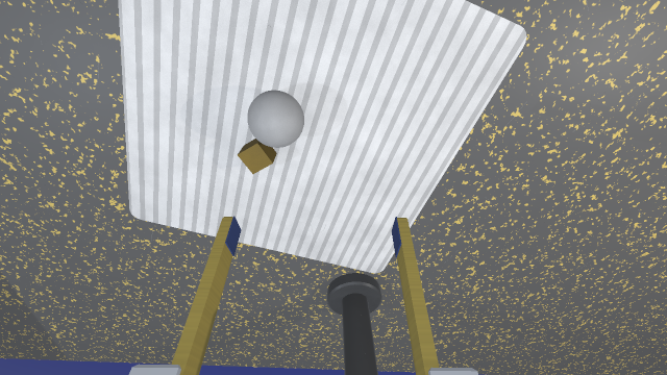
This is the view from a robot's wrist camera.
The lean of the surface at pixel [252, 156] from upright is 90 deg.
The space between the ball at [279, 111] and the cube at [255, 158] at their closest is 0.6 cm.
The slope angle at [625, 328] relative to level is 0 deg.
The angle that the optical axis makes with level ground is 59 deg.
